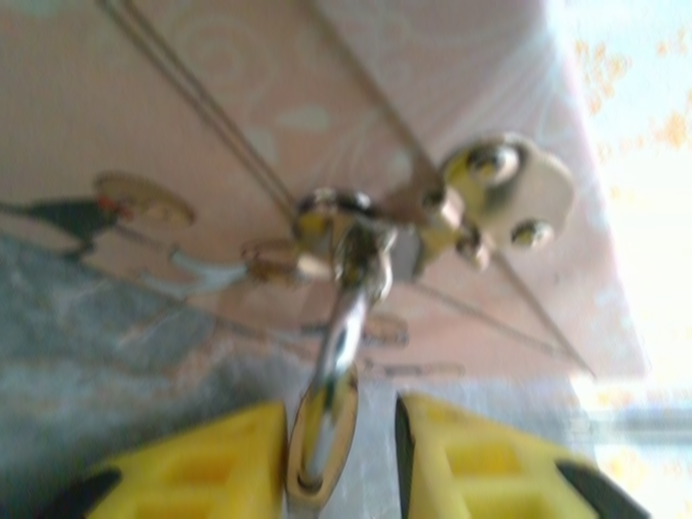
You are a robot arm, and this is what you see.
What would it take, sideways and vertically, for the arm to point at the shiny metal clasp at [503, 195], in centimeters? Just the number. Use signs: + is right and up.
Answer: (+1.8, +5.7)
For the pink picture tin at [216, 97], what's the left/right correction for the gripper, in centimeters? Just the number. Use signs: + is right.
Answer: -1.3
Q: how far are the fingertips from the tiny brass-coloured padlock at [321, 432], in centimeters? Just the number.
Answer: 2.9
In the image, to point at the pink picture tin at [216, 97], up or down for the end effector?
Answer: up
